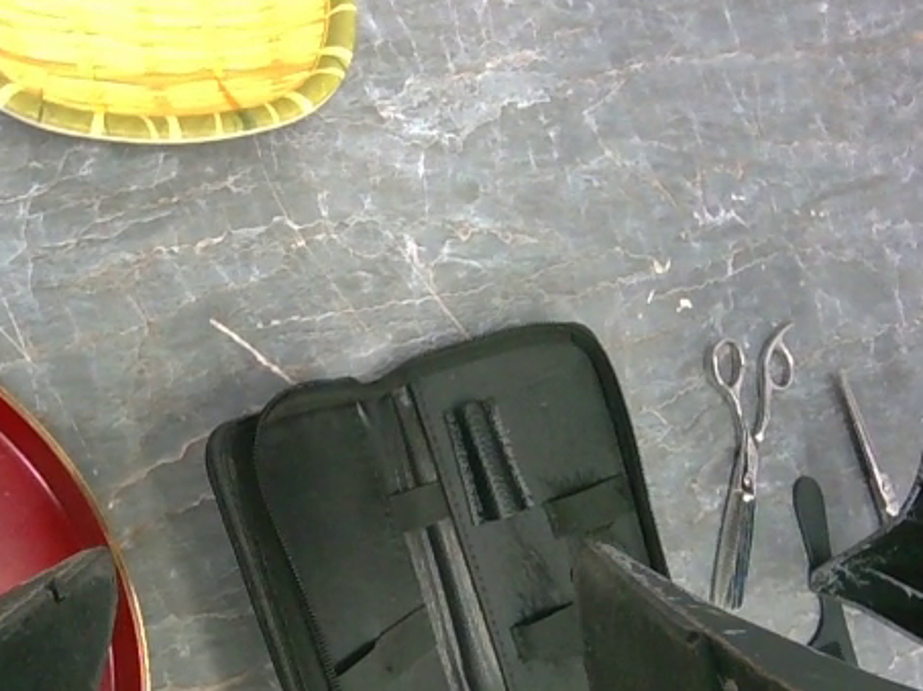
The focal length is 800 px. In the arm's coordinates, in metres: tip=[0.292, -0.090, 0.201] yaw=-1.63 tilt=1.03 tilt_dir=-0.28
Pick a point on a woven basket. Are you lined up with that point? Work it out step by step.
Woven basket: at (106, 56)
Where the gripper would land if it went straight down: (193, 563)
Gap right in the picture ≈ -0.041 m
Gap up in the picture ≈ 0.203 m
Picture right, in the arm's axes = (cos(yaw), sin(yaw)) = (cos(-1.63), sin(-1.63)) = (-0.059, -0.998)
Picture up, in the arm's axes = (-sin(yaw), cos(yaw)) = (0.998, -0.059)
Move = gap right * picture right + gap up * picture up = -0.041 * (-0.059, -0.998) + 0.203 * (0.998, -0.059) = (0.205, 0.029) m
Target = tip + move = (0.292, -0.090) + (0.205, 0.029) = (0.497, -0.061) m
Length of the move = sqrt(0.205^2 + 0.029^2) = 0.207 m
Lined up (within 0.02 m)? 0.207 >= 0.02, so no
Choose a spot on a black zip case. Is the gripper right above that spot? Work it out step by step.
Black zip case: at (410, 512)
Where the gripper would land if it went straight down: (193, 563)
Gap right in the picture ≈ 0.093 m
Gap up in the picture ≈ 0.022 m
Picture right, in the arm's axes = (cos(yaw), sin(yaw)) = (cos(-1.63), sin(-1.63)) = (-0.059, -0.998)
Picture up, in the arm's axes = (-sin(yaw), cos(yaw)) = (0.998, -0.059)
Move = gap right * picture right + gap up * picture up = 0.093 * (-0.059, -0.998) + 0.022 * (0.998, -0.059) = (0.016, -0.094) m
Target = tip + move = (0.292, -0.090) + (0.016, -0.094) = (0.308, -0.184) m
Length of the move = sqrt(0.016^2 + (-0.094)^2) = 0.095 m
Lined up (within 0.02 m)? 0.095 >= 0.02, so no
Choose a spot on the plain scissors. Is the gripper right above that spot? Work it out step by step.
Plain scissors: at (740, 498)
Where the gripper would land if it went straight down: (193, 563)
Gap right in the picture ≈ 0.293 m
Gap up in the picture ≈ 0.031 m
Picture right, in the arm's axes = (cos(yaw), sin(yaw)) = (cos(-1.63), sin(-1.63)) = (-0.059, -0.998)
Picture up, in the arm's axes = (-sin(yaw), cos(yaw)) = (0.998, -0.059)
Move = gap right * picture right + gap up * picture up = 0.293 * (-0.059, -0.998) + 0.031 * (0.998, -0.059) = (0.014, -0.294) m
Target = tip + move = (0.292, -0.090) + (0.014, -0.294) = (0.306, -0.384) m
Length of the move = sqrt(0.014^2 + (-0.294)^2) = 0.294 m
Lined up (within 0.02 m)? 0.294 >= 0.02, so no
